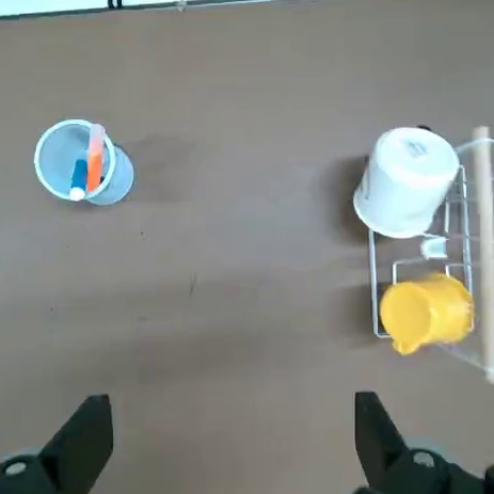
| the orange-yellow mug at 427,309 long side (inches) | 3.9 |
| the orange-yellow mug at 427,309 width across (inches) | 2.6 |
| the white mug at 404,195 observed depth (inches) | 16.5 |
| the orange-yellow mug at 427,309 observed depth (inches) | 16.1 |
